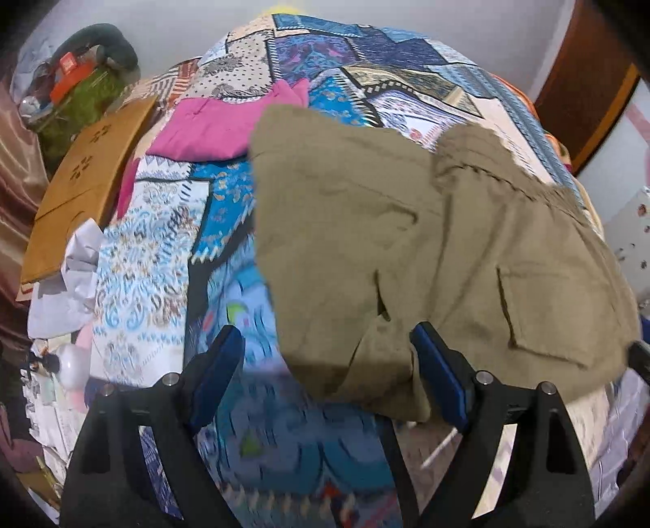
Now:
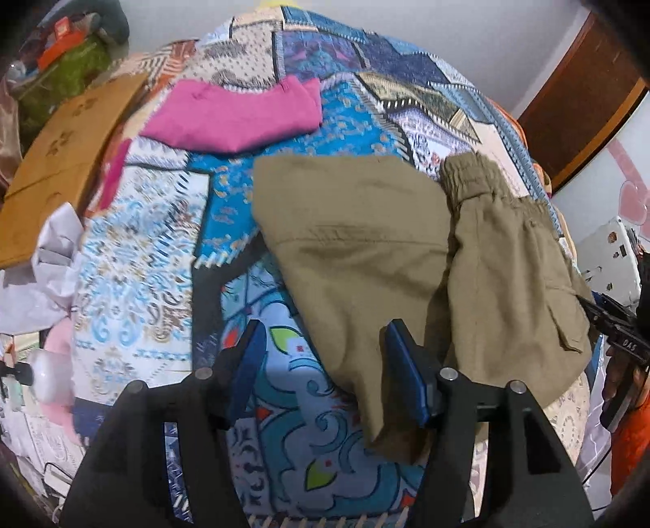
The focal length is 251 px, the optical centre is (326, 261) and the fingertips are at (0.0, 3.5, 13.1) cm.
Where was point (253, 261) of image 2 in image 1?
[232, 251]
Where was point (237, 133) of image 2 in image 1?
[232, 140]
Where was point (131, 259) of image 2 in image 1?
[138, 259]
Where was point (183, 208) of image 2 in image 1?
[183, 213]
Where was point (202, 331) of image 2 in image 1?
[193, 316]
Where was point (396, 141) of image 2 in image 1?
[367, 122]
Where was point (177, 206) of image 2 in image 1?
[178, 211]
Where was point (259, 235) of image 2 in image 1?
[239, 227]
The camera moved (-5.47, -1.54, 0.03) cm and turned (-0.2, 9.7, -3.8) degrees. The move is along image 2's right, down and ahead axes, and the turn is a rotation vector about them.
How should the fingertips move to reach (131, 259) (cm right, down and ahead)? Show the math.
Match in image 1: (138, 259)
Lens distortion: too large to triangulate
Estimated depth ≈ 17.0 cm
Right of the camera ≈ -17.1 cm
Down from the camera ≈ -0.2 cm
From the fingertips = (right, down, depth) - fingertips = (-17.1, -0.2, 17.0) - (0.0, 3.5, 13.1) = (-17.1, -3.7, 3.9) cm
Is that point where the fingertips would close? no
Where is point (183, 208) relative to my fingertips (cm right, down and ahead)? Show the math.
Match in image 1: (183, 213)
Lens distortion: large, but it has little effect on this depth
Without the rotation = (183, 213) rotated by (0.2, -9.7, 3.8) degrees = (124, 194)
Parallax in x = 124 - 183 = -59 px
Pixels from centre = 124 - 326 = -202 px
Depth = (focal length · move right - pixels from centre · move ahead) / parallax = (251 · (-5.47) - (-202) · 0.03) / (-59) = (-1372.97 - (-6.06)) / (-59) = -1366.91 / (-59) = 23.2 cm
Right of the camera ≈ -15.4 cm
Down from the camera ≈ -5.6 cm
From the fingertips = (right, down, depth) - fingertips = (-15.4, -5.6, 23.2) - (0.0, 3.5, 13.1) = (-15.4, -9.1, 10.1) cm
Is that point where the fingertips would close? no
